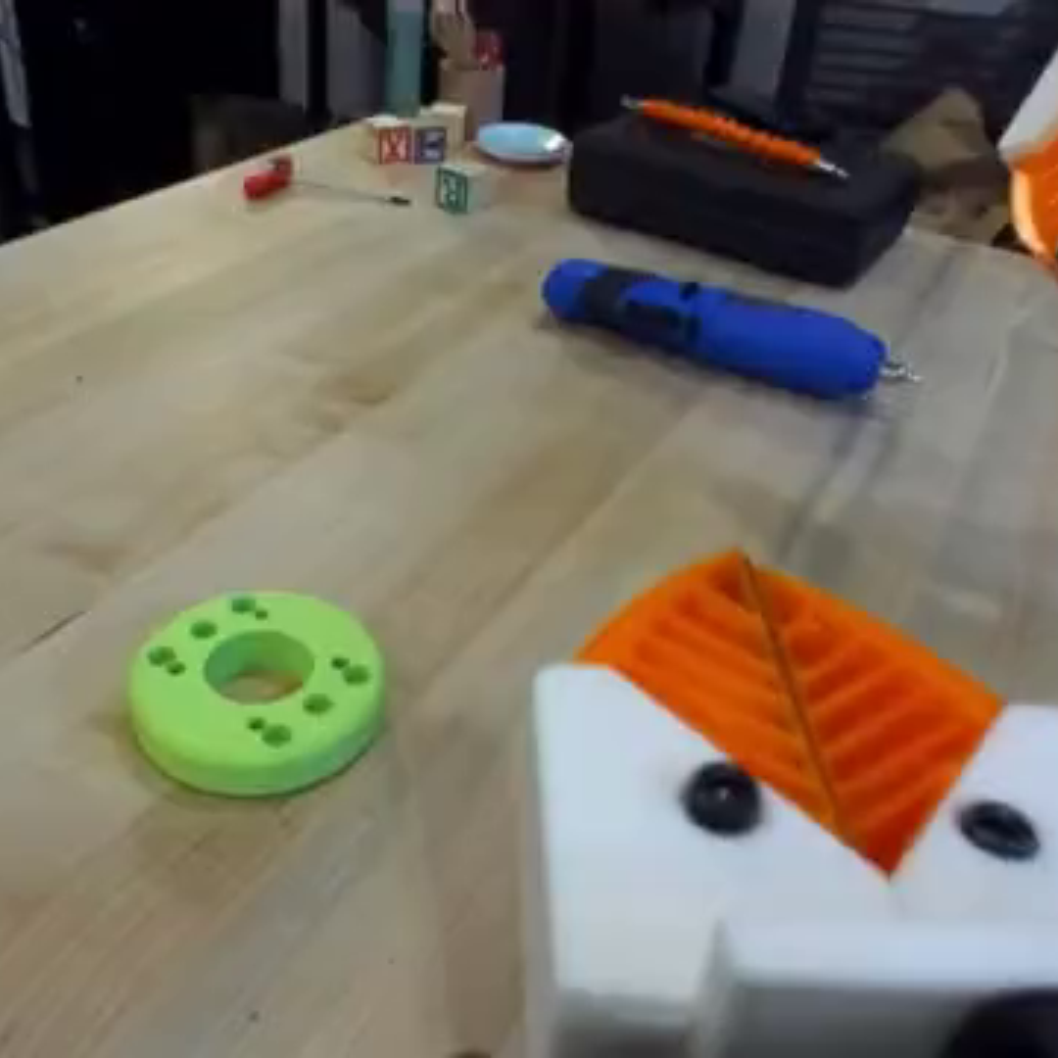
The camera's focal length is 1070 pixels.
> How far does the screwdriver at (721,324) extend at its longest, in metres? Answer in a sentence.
Based on the photo, the length of the screwdriver at (721,324) is estimated at 0.208 metres.
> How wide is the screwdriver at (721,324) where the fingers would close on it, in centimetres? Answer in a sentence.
For the screwdriver at (721,324), the width is 4.6 centimetres.
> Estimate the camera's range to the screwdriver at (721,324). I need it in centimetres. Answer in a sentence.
Measured from the camera, the screwdriver at (721,324) is 61.9 centimetres away.
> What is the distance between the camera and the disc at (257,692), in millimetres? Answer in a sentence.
The disc at (257,692) has a depth from the camera of 394 millimetres.
